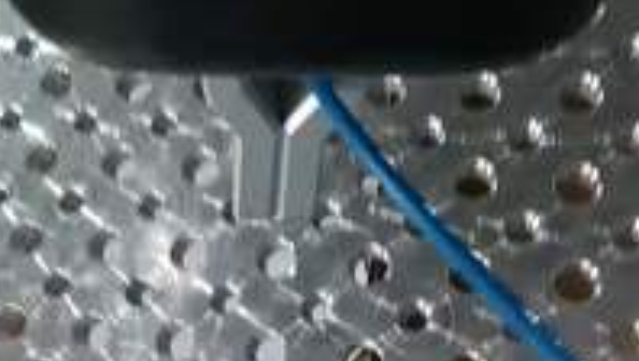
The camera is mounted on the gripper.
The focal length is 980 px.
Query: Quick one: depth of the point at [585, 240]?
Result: Roughly 0.206 m from the viewpoint.
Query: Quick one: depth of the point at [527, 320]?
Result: Roughly 0.202 m from the viewpoint.
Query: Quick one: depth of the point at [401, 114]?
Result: Roughly 0.220 m from the viewpoint.
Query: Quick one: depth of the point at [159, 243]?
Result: Roughly 0.220 m from the viewpoint.
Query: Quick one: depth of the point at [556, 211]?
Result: Roughly 0.208 m from the viewpoint.
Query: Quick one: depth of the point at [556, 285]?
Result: Roughly 0.204 m from the viewpoint.
